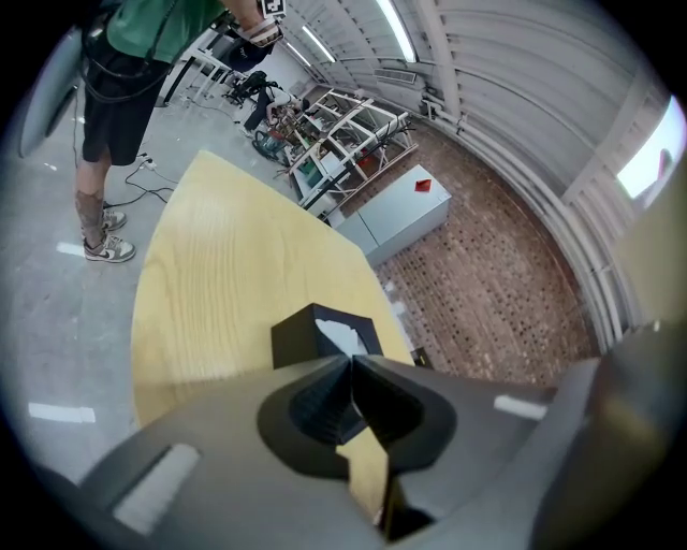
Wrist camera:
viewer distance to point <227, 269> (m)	0.16
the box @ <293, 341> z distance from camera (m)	0.14
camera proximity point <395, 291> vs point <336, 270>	point <336, 270>
